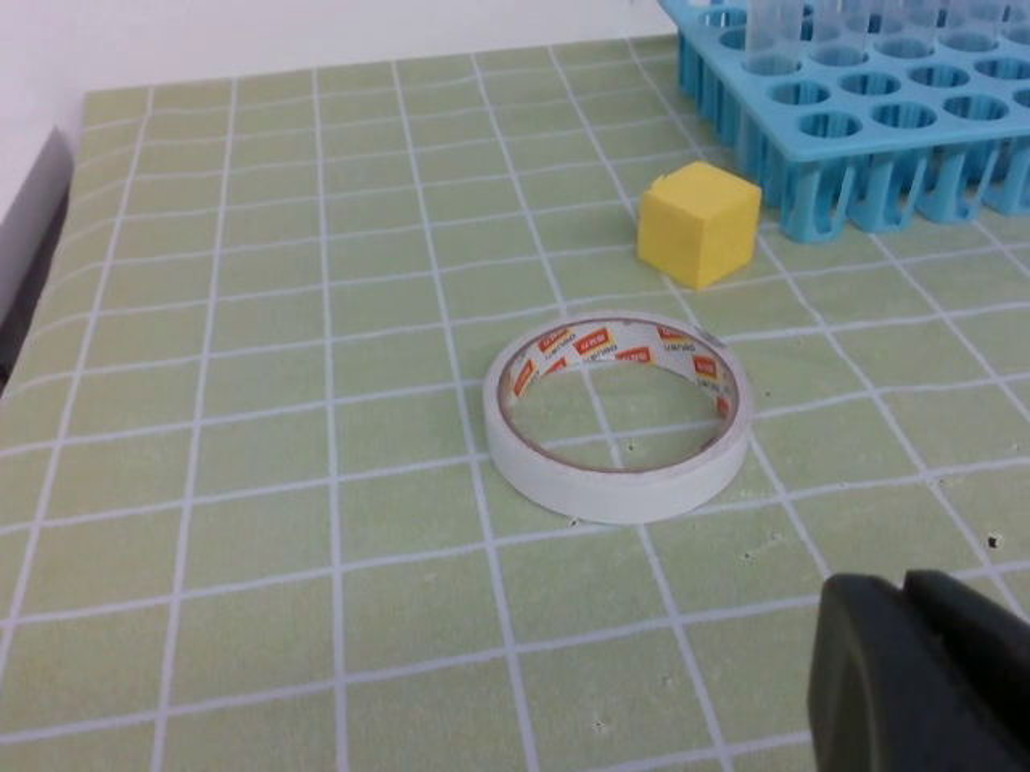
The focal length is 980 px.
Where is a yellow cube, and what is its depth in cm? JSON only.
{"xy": [696, 222], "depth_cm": 39.4}
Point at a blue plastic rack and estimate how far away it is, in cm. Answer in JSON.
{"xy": [869, 145], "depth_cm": 39.9}
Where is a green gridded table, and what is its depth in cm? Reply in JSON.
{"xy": [243, 484], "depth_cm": 33.6}
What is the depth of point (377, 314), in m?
0.411
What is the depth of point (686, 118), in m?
0.545
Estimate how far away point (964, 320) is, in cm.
39.0
